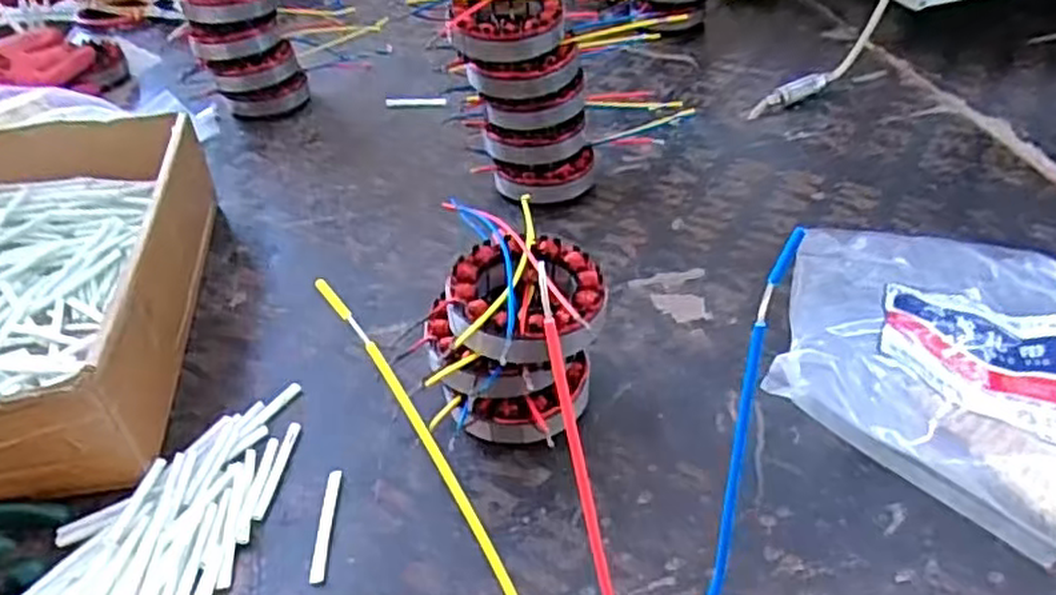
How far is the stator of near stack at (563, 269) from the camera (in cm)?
42.2
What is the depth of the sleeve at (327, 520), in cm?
41.3
